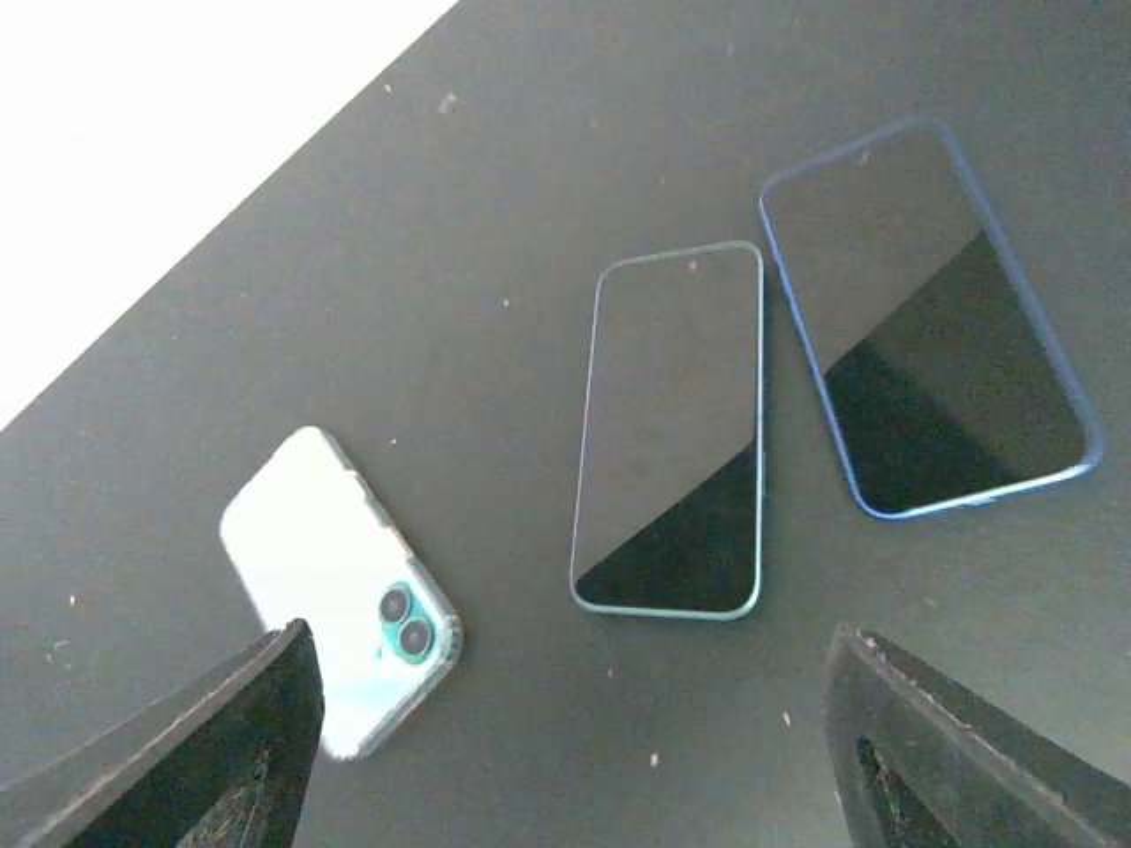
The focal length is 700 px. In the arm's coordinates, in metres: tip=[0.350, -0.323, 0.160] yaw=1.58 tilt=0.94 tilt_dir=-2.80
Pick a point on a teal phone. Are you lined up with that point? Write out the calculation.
Teal phone: pixel (668, 476)
Going straight down, the gripper lands at: (768, 711)
Gap right in the picture: about -0.026 m
Gap up in the picture: about 0.082 m
Picture right, in the arm's axes = (cos(yaw), sin(yaw)) = (cos(1.58), sin(1.58)) = (-0.009, 1.000)
Picture up, in the arm's axes = (-sin(yaw), cos(yaw)) = (-1.000, -0.009)
Move = gap right * picture right + gap up * picture up = -0.026 * (-0.009, 1.000) + 0.082 * (-1.000, -0.009) = (-0.082, -0.027) m
Goal = tip + move = (0.350, -0.323) + (-0.082, -0.027) = (0.268, -0.350) m
Length of the move = sqrt((-0.082)^2 + (-0.027)^2) = 0.086 m
Lined up (within 0.02 m)? 0.086 >= 0.02, so no
